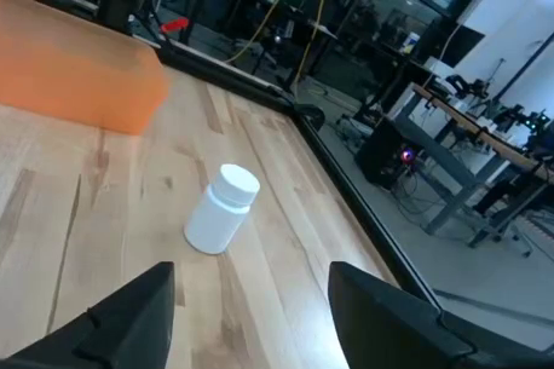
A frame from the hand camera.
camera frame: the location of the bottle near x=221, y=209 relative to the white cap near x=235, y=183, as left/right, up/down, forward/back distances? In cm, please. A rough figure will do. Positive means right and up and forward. (-1, -2, 1)
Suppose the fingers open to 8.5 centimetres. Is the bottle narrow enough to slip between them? yes
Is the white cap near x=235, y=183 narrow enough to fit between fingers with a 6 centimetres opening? yes
